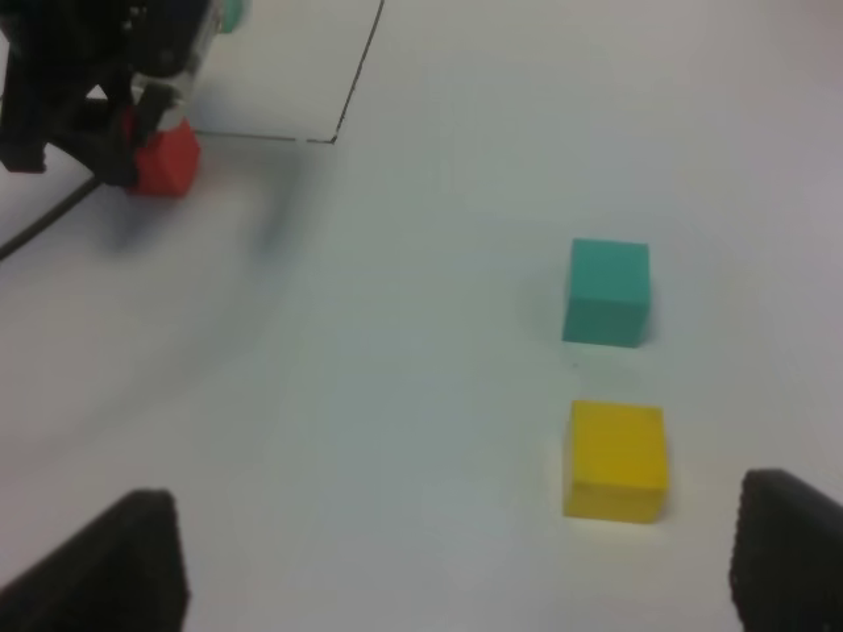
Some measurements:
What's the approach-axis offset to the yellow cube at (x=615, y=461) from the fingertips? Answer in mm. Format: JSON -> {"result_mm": 193}
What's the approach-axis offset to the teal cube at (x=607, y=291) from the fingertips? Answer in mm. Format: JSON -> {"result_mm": 275}
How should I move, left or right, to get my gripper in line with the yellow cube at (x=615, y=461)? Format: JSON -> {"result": "right"}
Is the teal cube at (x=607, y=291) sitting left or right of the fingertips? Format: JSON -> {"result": "right"}
